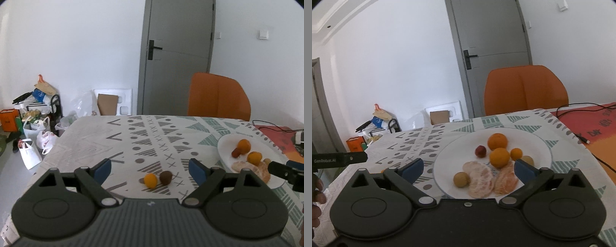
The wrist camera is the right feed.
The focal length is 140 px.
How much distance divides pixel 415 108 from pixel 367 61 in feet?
3.54

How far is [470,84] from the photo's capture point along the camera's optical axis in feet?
5.36

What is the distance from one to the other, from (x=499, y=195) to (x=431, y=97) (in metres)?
1.68

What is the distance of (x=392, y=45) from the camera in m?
1.45

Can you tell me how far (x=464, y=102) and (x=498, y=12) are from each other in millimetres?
1236

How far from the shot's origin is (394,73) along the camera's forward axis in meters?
1.61

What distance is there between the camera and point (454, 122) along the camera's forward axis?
1.698 ft

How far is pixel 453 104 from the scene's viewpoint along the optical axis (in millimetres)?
1723

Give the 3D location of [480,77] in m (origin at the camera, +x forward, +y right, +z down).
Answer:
(1.598, 0.145, -0.565)

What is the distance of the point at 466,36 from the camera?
141.5cm

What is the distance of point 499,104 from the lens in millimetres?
689

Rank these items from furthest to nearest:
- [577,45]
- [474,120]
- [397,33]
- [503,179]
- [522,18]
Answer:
[397,33]
[522,18]
[577,45]
[474,120]
[503,179]

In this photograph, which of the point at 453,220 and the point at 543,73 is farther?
the point at 543,73

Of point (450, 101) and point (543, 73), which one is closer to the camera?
point (543, 73)

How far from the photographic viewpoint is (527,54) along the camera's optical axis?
57.35 inches

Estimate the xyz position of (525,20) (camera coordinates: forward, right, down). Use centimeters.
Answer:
(125.3, 68.8, -126.1)

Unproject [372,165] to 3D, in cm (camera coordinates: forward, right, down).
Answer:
(34.1, -28.7, 11.8)

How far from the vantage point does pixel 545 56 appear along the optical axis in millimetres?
1134

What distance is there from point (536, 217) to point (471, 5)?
6.255 ft

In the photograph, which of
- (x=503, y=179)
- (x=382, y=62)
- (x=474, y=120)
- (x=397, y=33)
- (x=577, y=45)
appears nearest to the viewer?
(x=503, y=179)

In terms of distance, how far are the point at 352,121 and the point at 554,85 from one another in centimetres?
279.4

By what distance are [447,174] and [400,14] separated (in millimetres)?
2063

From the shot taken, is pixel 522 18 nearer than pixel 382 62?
Yes
